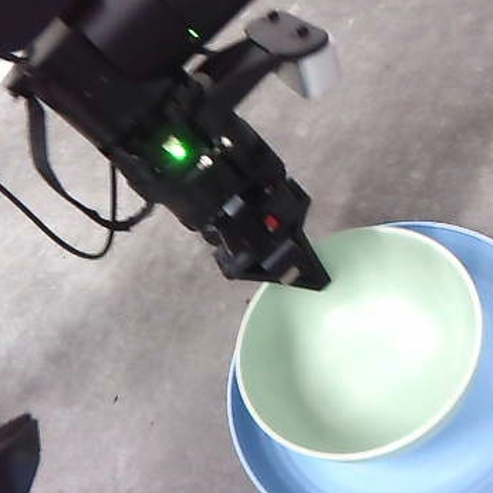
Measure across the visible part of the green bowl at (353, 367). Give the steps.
Physical size ~ 13.7 cm
Edge pixels: (261, 425), (463, 269)
Apparent size = sqrt((463 - 261)**2 + (425 - 269)**2) = 255 px
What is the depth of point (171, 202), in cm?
31.5
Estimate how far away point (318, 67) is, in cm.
29.0
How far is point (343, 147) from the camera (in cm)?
51.5
